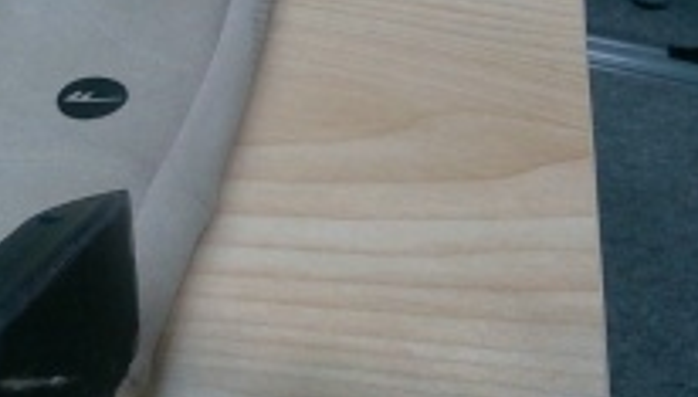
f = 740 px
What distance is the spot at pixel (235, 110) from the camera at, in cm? 17.3
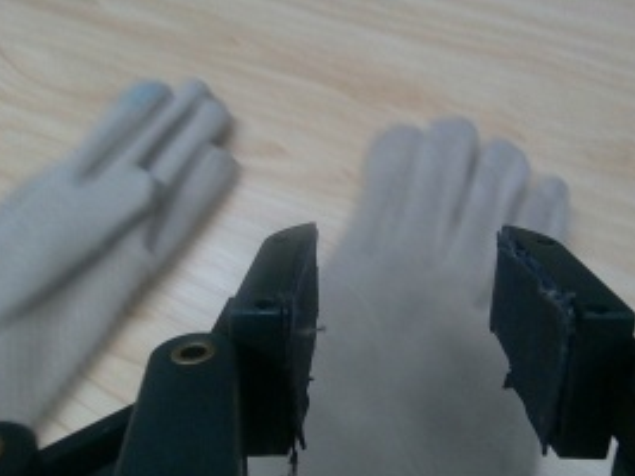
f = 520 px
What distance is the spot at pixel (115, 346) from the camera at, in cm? 18.8
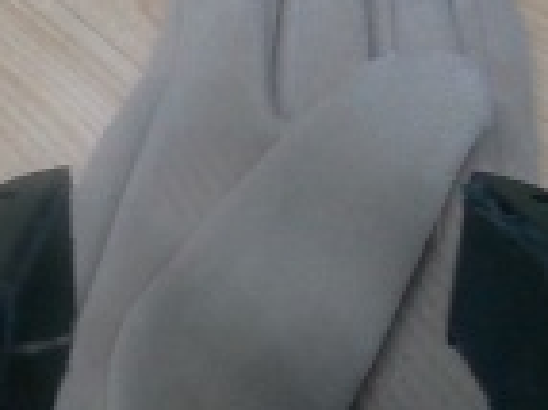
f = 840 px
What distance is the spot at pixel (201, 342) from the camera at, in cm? 12.9
